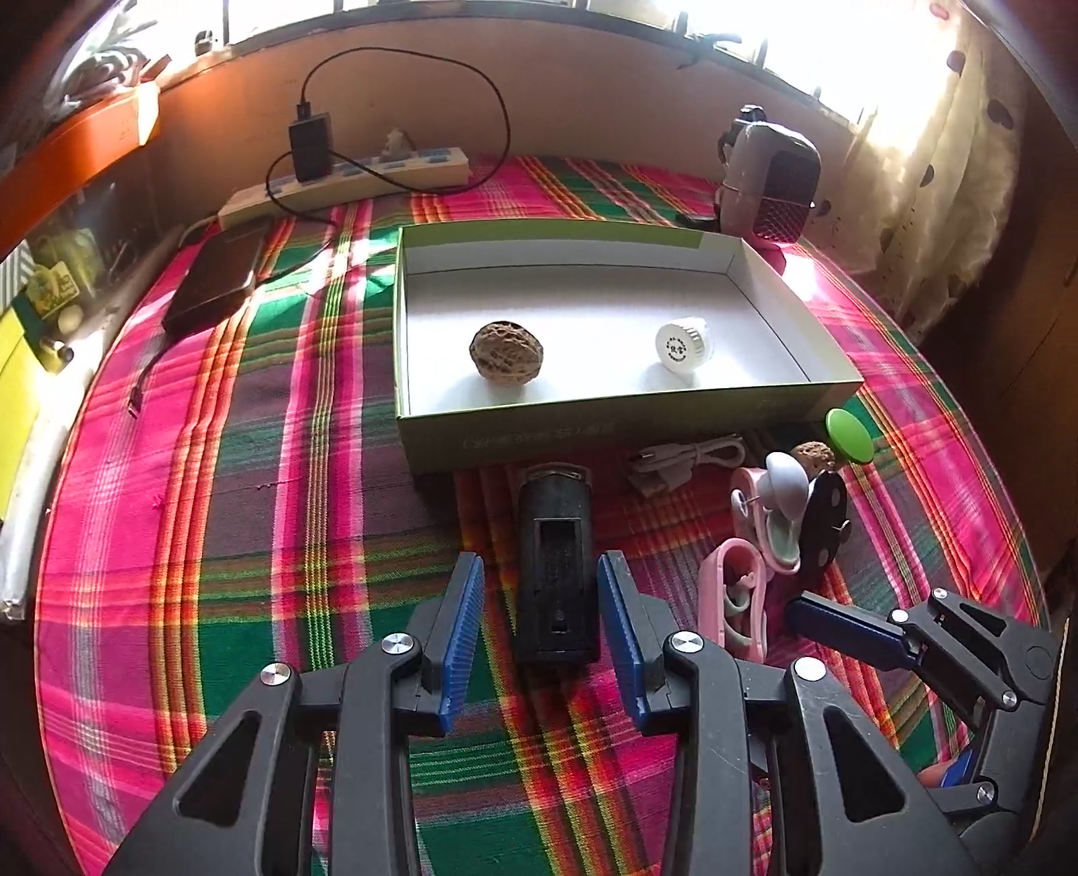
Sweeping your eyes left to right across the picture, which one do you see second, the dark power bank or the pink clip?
The pink clip.
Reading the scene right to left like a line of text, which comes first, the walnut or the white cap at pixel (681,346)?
The white cap.
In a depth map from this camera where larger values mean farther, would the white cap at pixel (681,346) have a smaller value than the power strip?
Yes.
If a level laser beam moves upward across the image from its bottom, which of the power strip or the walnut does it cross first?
The walnut.
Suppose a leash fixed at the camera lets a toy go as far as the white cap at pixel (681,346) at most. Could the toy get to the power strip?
No.
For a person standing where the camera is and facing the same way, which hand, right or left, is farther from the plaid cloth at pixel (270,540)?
Right.
